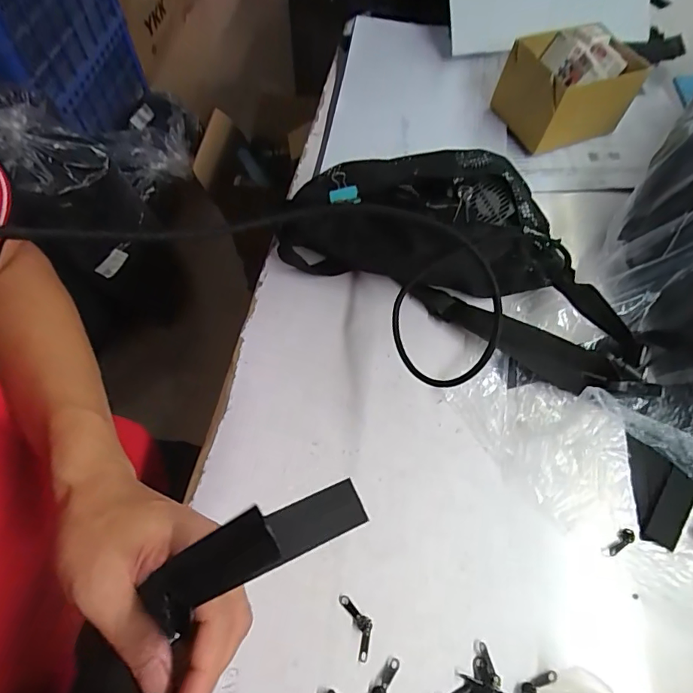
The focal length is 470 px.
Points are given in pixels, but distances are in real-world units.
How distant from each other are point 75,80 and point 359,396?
1.444 metres

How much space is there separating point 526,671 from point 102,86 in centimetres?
176.0

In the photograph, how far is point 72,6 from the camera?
4.278 ft

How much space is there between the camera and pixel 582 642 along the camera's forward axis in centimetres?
33.4

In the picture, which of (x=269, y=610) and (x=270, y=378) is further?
(x=270, y=378)

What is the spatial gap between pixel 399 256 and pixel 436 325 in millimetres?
82

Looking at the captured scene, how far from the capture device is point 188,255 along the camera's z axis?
1.336 meters

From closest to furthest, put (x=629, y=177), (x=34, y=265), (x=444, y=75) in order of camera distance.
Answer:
(x=34, y=265) → (x=629, y=177) → (x=444, y=75)

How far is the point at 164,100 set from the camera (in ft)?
4.854

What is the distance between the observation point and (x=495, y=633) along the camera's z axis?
0.338m

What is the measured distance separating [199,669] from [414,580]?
183 mm

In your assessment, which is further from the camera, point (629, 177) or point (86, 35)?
point (86, 35)

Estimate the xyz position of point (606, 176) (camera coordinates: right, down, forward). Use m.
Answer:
(0.305, -0.199, 0.553)

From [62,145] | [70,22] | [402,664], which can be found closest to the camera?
[402,664]

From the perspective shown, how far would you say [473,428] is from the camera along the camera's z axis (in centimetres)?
41.1

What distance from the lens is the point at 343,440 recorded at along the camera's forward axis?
406mm

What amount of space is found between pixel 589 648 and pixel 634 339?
0.250 m

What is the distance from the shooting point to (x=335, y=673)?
32.5cm

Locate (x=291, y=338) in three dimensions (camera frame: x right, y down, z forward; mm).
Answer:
(-52, -7, 455)

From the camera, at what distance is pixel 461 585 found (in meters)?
0.354

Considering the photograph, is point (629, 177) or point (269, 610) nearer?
point (269, 610)

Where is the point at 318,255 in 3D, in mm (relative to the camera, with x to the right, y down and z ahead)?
(-29, -94, 491)

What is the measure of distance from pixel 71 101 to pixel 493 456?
5.053ft
